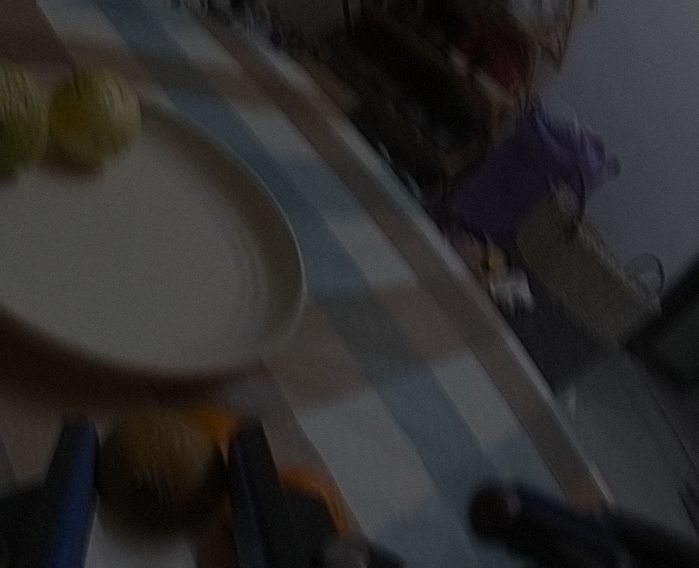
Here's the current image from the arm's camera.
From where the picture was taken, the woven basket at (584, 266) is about 131.8 centimetres away.
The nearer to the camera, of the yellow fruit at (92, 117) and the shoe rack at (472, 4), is the yellow fruit.
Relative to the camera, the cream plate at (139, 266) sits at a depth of 30.5 centimetres.
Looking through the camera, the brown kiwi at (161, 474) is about 10.8 centimetres away.
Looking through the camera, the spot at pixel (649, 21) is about 174.2 centimetres away.
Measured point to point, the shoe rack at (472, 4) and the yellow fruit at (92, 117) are 193.2 centimetres apart.
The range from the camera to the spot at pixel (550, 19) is 169.1 centimetres.
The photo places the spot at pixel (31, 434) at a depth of 20.4 centimetres.
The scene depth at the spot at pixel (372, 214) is 55.6 centimetres.
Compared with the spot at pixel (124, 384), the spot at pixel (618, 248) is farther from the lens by 163.9 centimetres.
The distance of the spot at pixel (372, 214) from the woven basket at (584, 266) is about 92.7 centimetres.
